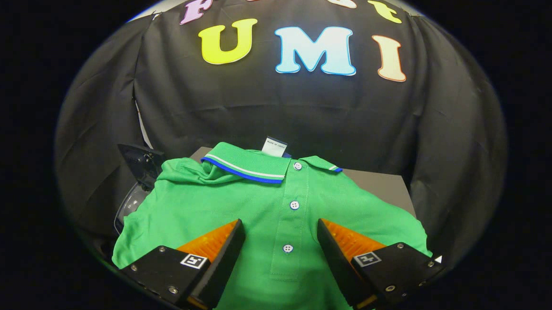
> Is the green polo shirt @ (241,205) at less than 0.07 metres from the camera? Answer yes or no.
no
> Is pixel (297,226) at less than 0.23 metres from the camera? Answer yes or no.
yes
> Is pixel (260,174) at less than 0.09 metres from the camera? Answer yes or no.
no
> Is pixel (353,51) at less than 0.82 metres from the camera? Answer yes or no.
yes
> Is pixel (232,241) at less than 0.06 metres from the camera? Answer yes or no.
no
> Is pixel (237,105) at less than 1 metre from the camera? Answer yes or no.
yes
